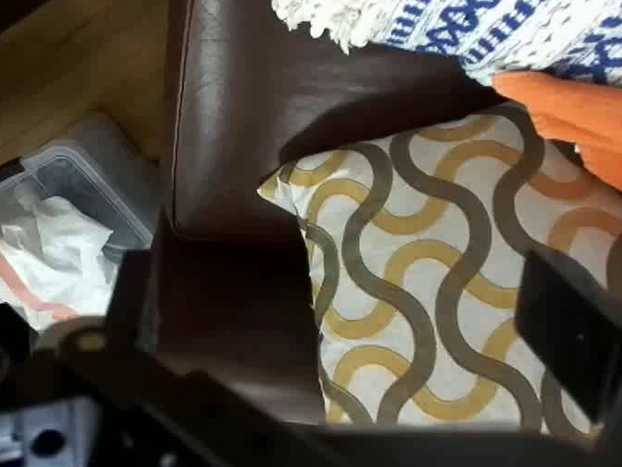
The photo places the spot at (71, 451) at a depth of 113 millimeters.
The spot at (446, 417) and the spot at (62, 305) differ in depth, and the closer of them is the spot at (446, 417).
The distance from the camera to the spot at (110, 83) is 1271 millimeters.
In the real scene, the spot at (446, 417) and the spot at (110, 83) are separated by 898 millimeters, point to point.
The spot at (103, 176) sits 1109 millimeters from the camera.
